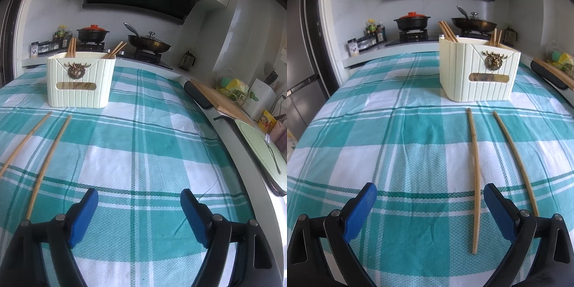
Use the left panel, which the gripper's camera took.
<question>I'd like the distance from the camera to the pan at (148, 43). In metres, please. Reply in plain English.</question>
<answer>The range from the camera to the pan at (148, 43) is 0.697 m.</answer>
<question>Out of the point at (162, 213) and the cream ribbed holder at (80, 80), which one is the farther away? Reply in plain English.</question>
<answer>Of the point at (162, 213) and the cream ribbed holder at (80, 80), the more distant from the viewpoint is the cream ribbed holder at (80, 80).</answer>
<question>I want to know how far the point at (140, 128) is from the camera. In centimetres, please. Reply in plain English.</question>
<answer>The z-distance from the camera to the point at (140, 128) is 29.4 cm.</answer>
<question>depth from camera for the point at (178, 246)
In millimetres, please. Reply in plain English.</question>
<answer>Measured from the camera, the point at (178, 246) is 133 mm away.</answer>
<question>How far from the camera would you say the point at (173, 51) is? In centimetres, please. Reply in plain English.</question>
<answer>The distance between the lens and the point at (173, 51) is 103.8 cm.</answer>
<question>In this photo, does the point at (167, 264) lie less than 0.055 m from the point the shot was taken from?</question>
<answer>no</answer>
